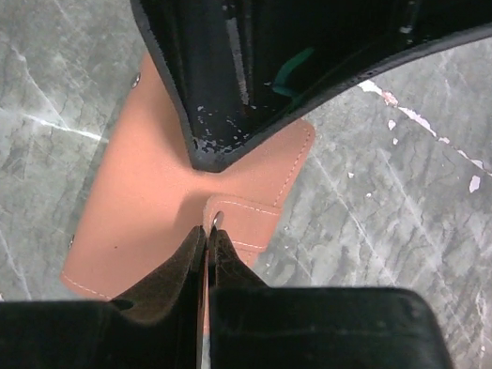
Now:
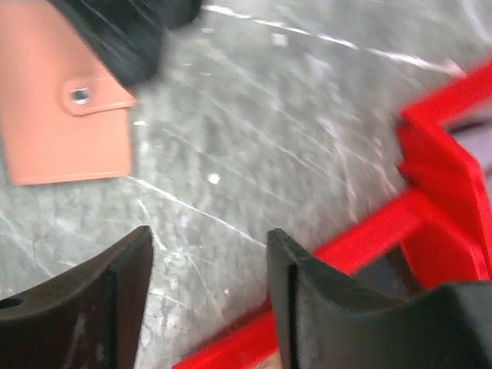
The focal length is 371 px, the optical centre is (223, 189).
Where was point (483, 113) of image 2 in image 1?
out of view
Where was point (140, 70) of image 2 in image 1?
moved
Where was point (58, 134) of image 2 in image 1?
[153, 215]
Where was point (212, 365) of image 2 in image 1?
out of view
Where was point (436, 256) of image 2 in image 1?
out of view
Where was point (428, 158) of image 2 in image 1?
out of view
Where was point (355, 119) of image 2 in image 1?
out of view
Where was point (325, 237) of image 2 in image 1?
out of view
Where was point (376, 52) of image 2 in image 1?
out of view
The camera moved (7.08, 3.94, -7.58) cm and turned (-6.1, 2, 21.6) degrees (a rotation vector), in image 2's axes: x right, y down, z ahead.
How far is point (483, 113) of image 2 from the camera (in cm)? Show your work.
In image 1: out of view, so can't triangulate
Depth ≈ 29.0 cm
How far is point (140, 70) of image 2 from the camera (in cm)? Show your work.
In image 1: it moved, so can't triangulate
Depth ≈ 10.7 cm
